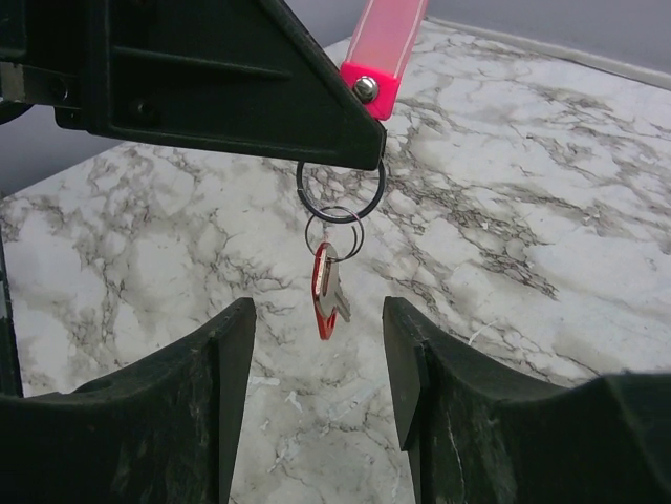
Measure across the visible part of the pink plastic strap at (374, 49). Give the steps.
Actual span: about 1.8 cm
Edges: (351, 42), (407, 61)
Span in pixels = sqrt((407 - 351)^2 + (61 - 42)^2) = 59 px
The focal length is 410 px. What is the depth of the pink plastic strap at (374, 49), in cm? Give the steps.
Distance from the camera = focal length * actual span / span in pixels = 410 * 1.8 / 59 = 12.5 cm
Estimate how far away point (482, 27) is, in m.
0.659
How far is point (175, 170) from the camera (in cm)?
51.6
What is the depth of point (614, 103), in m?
0.462
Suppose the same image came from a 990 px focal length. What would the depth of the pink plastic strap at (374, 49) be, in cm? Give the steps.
Distance from the camera = focal length * actual span / span in pixels = 990 * 1.8 / 59 = 30.2 cm
